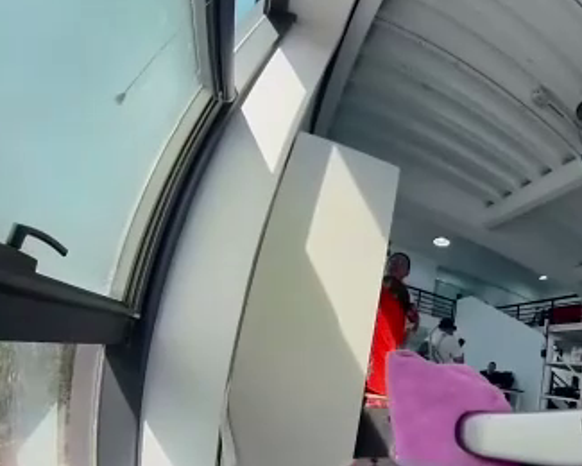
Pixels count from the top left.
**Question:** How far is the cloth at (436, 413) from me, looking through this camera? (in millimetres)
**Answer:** About 119 millimetres

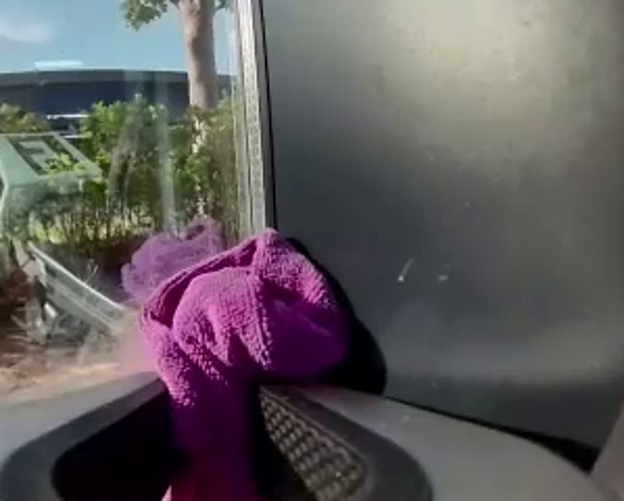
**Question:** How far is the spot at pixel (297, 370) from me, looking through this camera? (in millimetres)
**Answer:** About 99 millimetres

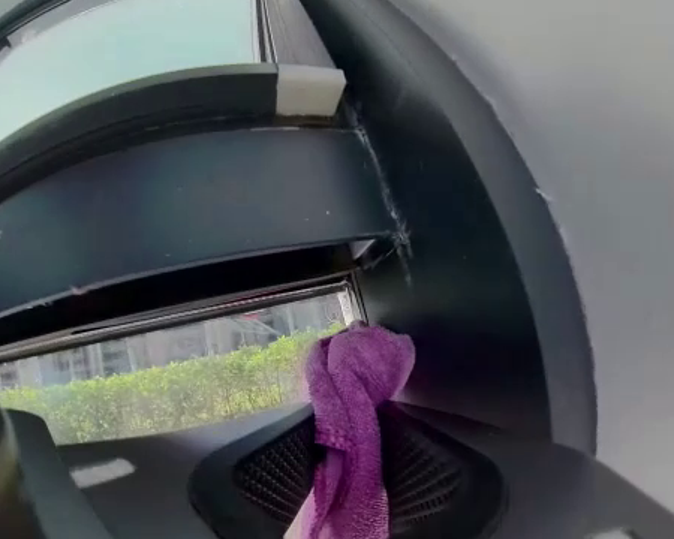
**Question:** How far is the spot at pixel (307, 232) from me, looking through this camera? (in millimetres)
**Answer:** About 87 millimetres

